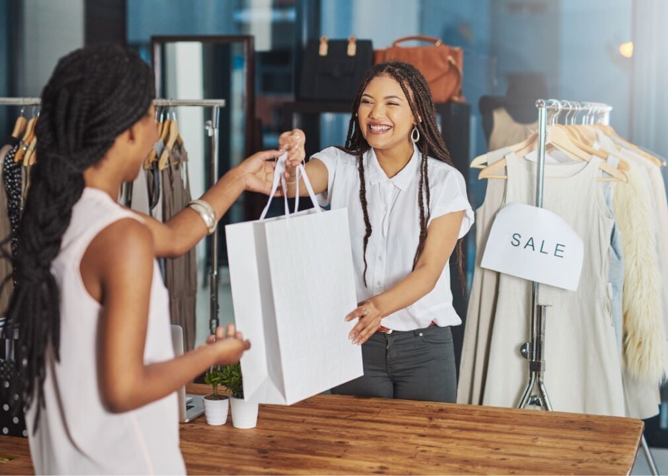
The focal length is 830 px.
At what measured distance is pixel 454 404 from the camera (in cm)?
204

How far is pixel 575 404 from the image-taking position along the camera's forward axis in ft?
9.81

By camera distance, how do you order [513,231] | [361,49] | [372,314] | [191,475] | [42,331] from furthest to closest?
1. [361,49]
2. [513,231]
3. [372,314]
4. [191,475]
5. [42,331]

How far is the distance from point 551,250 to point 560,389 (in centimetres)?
53

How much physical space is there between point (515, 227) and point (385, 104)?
2.91 feet

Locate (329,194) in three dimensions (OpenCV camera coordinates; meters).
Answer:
(-0.01, -0.12, 2.36)

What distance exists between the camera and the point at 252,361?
165cm

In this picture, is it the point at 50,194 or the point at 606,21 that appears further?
the point at 606,21

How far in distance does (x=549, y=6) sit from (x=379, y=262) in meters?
2.28

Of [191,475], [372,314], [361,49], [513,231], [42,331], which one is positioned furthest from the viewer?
[361,49]

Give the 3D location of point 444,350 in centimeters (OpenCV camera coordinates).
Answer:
(31, 32, 233)

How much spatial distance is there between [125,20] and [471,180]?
2.07 m

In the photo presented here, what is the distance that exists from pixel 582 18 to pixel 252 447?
2998mm

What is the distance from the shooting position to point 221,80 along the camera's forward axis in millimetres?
4277

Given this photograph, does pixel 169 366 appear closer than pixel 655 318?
Yes

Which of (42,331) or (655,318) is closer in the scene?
(42,331)

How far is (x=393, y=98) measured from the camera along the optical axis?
7.30ft

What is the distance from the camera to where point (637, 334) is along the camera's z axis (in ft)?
9.93

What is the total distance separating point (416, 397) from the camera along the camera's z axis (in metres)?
2.30

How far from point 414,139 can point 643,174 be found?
1.10 meters

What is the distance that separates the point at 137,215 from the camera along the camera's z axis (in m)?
1.31

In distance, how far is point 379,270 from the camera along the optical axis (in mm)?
2277

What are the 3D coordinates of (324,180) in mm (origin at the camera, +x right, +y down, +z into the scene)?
(-27, -162, 2330)
